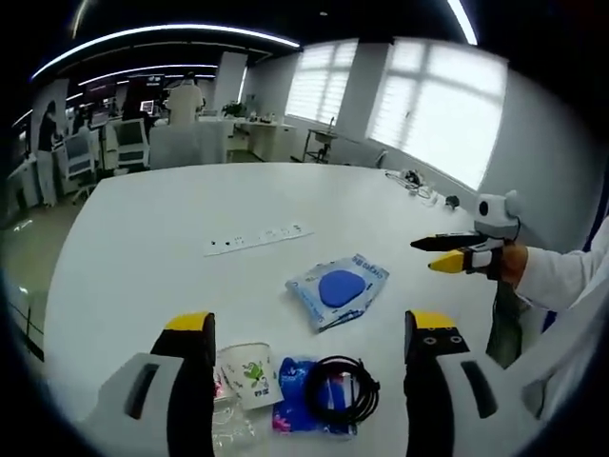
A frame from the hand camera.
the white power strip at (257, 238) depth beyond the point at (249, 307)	16.3 centimeters.
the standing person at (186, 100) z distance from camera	168.3 centimeters.
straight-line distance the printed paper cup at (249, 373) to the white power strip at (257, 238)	33.7 centimeters.
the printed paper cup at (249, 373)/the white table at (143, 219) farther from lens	The white table.
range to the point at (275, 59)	407.6 centimeters.
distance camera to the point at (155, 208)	46.3 centimeters.
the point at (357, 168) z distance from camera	139.0 centimeters.
